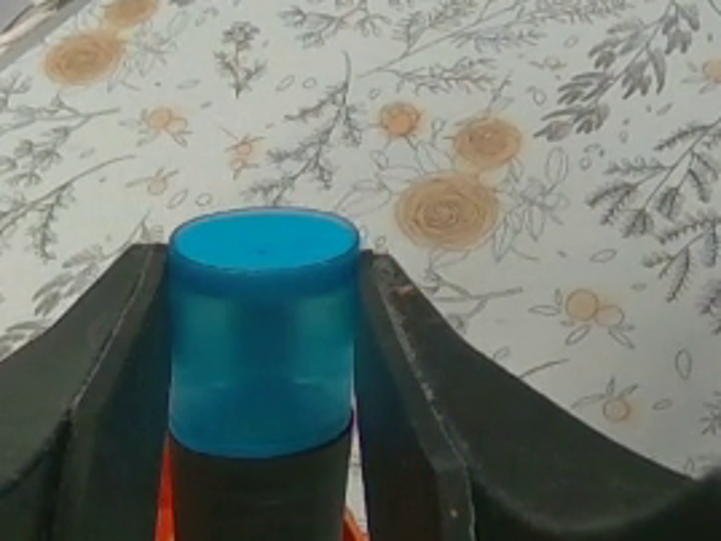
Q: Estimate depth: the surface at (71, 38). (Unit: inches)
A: 19.9
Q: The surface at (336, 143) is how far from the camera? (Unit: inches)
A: 17.4
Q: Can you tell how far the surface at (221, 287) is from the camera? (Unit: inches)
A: 5.3
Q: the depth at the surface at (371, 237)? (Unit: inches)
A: 16.1
